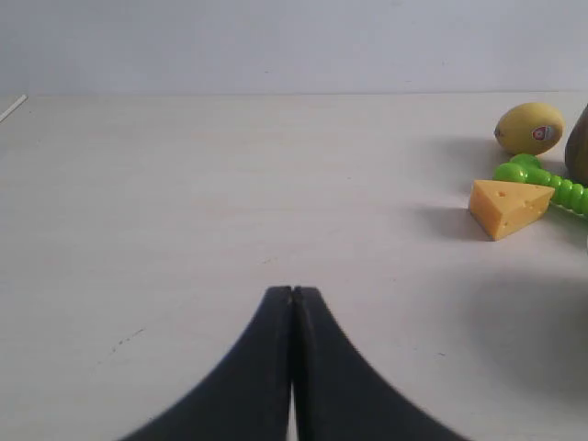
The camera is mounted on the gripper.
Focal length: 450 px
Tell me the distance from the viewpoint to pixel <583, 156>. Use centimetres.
42.4 cm
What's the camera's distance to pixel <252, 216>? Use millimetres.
433 mm
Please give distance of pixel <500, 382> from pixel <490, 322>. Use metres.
0.048 m
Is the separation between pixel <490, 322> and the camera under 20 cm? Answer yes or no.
no
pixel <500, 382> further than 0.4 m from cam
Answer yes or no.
no
